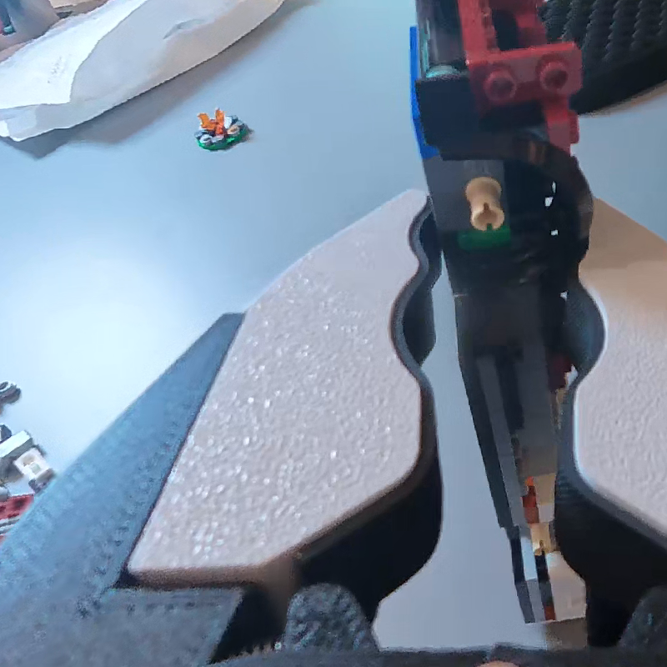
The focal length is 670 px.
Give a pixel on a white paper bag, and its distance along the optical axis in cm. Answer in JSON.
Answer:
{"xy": [117, 44], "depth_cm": 51.4}

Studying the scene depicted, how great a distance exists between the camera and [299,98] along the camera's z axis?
0.48 m

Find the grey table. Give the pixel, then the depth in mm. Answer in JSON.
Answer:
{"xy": [135, 269], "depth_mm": 397}

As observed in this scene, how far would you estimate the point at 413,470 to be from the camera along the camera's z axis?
0.245ft

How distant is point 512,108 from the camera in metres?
0.09

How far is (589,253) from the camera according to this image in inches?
3.94

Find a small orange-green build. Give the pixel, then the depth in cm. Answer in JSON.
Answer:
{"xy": [221, 131], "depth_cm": 45.8}

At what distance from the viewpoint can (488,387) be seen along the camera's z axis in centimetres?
12.5

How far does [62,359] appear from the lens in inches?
14.38

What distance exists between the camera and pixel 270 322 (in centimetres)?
9.8
